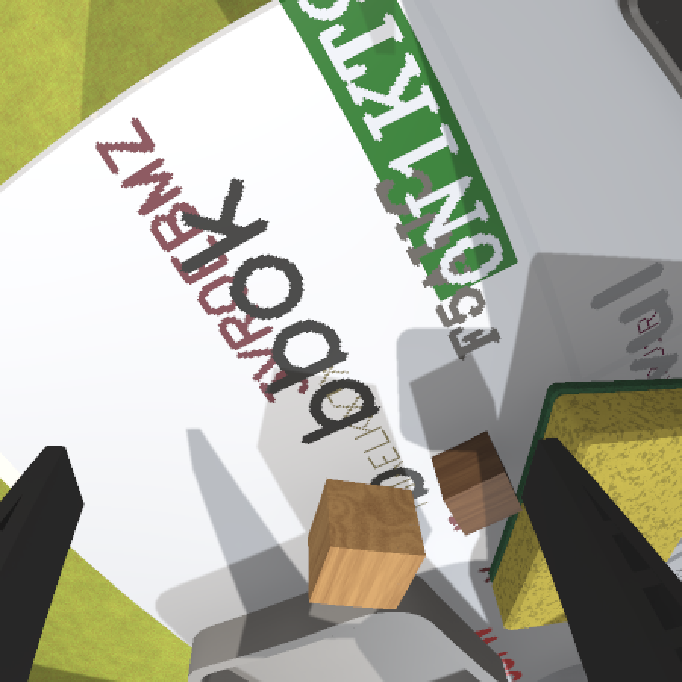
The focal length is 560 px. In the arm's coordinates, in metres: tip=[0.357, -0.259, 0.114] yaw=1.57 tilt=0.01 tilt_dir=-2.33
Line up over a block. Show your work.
Block: pixel (475, 484)
Spot straight below the gripper: (302, 342)
Gap right in the picture ≈ 0.054 m
Gap up in the picture ≈ -0.040 m
Picture right, in the arm's axes = (cos(yaw), sin(yaw)) = (cos(1.57), sin(1.57)) = (0.001, 1.000)
Picture up, in the arm's axes = (-sin(yaw), cos(yaw)) = (-1.000, 0.001)
Move = gap right × picture right + gap up × picture up = 0.054 × (0.001, 1.000) + (-0.040) × (-1.000, 0.001) = (0.040, 0.054) m
New position = tip + move = (0.357, -0.259) + (0.040, 0.054) = (0.397, -0.205) m
Distance to move = √(0.040² + 0.054²) = 0.067 m
Lined up before the move (within 0.02 m)? 0.067 ≥ 0.02, so no
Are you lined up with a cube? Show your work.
Cube: pixel (362, 546)
Spot straight below the gripper: (302, 342)
Gap right in the picture ≈ 0.018 m
Gap up in the picture ≈ -0.056 m
Picture right, in the arm's axes = (cos(yaw), sin(yaw)) = (cos(1.57), sin(1.57)) = (0.001, 1.000)
Picture up, in the arm's axes = (-sin(yaw), cos(yaw)) = (-1.000, 0.001)
Move = gap right × picture right + gap up × picture up = 0.018 × (0.001, 1.000) + (-0.056) × (-1.000, 0.001) = (0.056, 0.018) m
New position = tip + move = (0.357, -0.259) + (0.056, 0.018) = (0.413, -0.241) m
Distance to move = √(0.056² + 0.018²) = 0.059 m
Lined up (within 0.02 m)? 0.059 ≥ 0.02, so no
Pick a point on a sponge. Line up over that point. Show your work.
Sponge: pixel (635, 464)
Spot straight below the gripper: (302, 342)
Gap right in the picture ≈ 0.104 m
Gap up in the picture ≈ -0.028 m
Picture right, in the arm's axes = (cos(yaw), sin(yaw)) = (cos(1.57), sin(1.57)) = (0.001, 1.000)
Picture up, in the arm's axes = (-sin(yaw), cos(yaw)) = (-1.000, 0.001)
Move = gap right × picture right + gap up × picture up = 0.104 × (0.001, 1.000) + (-0.028) × (-1.000, 0.001) = (0.028, 0.104) m
New position = tip + move = (0.357, -0.259) + (0.028, 0.104) = (0.385, -0.155) m
Distance to move = √(0.028² + 0.104²) = 0.108 m
Lined up before the move (within 0.02 m)? 0.108 ≥ 0.02, so no
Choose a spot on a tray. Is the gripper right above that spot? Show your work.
Tray: pixel (349, 650)
Spot straight below the gripper: (302, 342)
Gap right in the picture ≈ 0.020 m
Gap up in the picture ≈ -0.171 m
Picture right, in the arm's axes = (cos(yaw), sin(yaw)) = (cos(1.57), sin(1.57)) = (0.001, 1.000)
Picture up, in the arm's axes = (-sin(yaw), cos(yaw)) = (-1.000, 0.001)
Move = gap right × picture right + gap up × picture up = 0.020 × (0.001, 1.000) + (-0.171) × (-1.000, 0.001) = (0.171, 0.020) m
New position = tip + move = (0.357, -0.259) + (0.171, 0.020) = (0.528, -0.239) m
Distance to move = √(0.171² + 0.020²) = 0.172 m
Lined up (within 0.02 m)? 0.172 ≥ 0.02, so no
